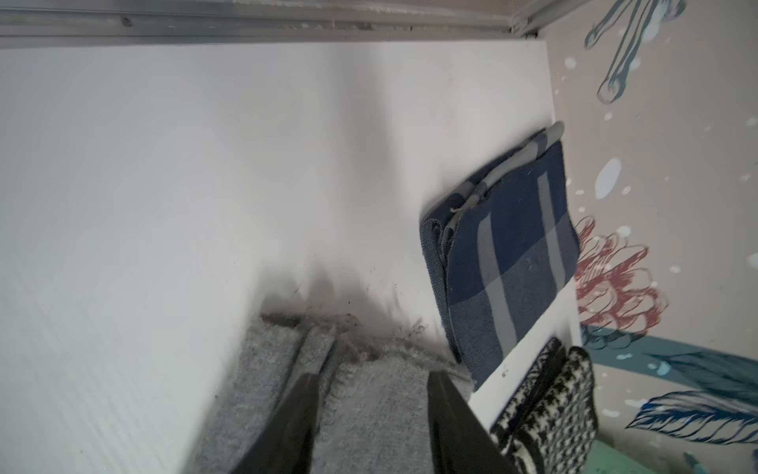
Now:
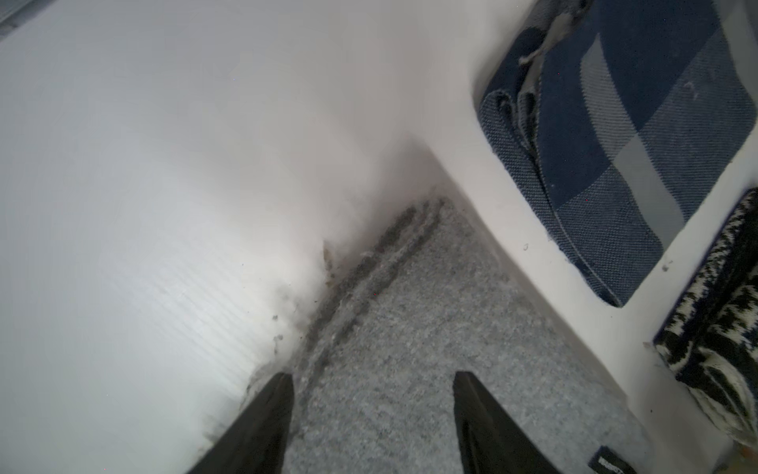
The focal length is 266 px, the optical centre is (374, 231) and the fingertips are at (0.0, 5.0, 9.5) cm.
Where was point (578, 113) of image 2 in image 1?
[472, 251]
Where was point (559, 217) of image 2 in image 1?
[450, 312]
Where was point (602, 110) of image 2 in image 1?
[484, 255]
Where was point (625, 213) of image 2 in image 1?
[486, 324]
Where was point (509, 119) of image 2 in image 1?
[437, 238]
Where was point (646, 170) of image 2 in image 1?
[501, 301]
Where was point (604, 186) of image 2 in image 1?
[478, 301]
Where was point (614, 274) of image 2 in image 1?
[474, 365]
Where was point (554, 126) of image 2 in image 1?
[459, 253]
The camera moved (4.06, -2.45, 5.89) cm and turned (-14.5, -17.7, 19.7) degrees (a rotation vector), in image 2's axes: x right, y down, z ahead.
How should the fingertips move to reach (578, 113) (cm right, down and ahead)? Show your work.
Same point in image 1: (472, 251)
Lens distortion: small
With the camera's turn undone = (472, 251) rotated by (14.5, 17.7, -19.7) degrees = (574, 122)
Shift in y = 122 - 113 = 9 px, too small to triangulate
Estimated depth ≈ 18.0 cm
Right of the camera ≈ 13.8 cm
Down from the camera ≈ -7.5 cm
Offset = (right, down, depth) - fingertips = (13.8, -7.5, 18.0) - (0.0, 5.0, 9.5) = (13.8, -12.5, 8.5) cm
If I closed now, would that point be between the fingertips? no
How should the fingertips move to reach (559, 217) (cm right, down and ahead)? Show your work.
Same point in image 1: (450, 312)
Lens distortion: small, but non-square pixels can throw off triangulation
Estimated depth ≈ 20.3 cm
Right of the camera = (x - centre x) * depth / focal length = (559 - 374) * 20.3 / 266 = 14.1 cm
Down from the camera = (y - centre y) * depth / focal length = (217 - 231) * 20.3 / 266 = -1.1 cm
Offset = (right, down, depth) - fingertips = (14.1, -1.1, 20.3) - (0.0, 5.0, 9.5) = (14.1, -6.1, 10.8) cm
If I closed now, would that point be between the fingertips? no
